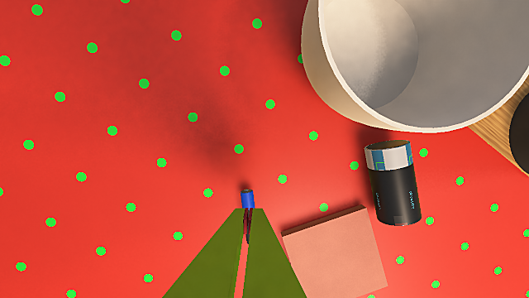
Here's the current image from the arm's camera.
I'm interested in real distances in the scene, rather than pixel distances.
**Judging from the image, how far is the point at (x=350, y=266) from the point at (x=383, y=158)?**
Around 9.9 centimeters.

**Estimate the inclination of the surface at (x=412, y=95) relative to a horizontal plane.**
Around 71°.

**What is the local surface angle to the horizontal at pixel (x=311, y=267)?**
Around 0°.

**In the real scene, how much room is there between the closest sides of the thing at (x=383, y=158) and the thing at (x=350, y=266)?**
Around 0.6 centimeters.

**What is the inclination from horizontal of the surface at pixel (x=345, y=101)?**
Around 89°.

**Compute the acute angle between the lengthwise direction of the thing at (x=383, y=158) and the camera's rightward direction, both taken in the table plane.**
Around 77°.

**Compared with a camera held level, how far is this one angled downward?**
Around 82°.

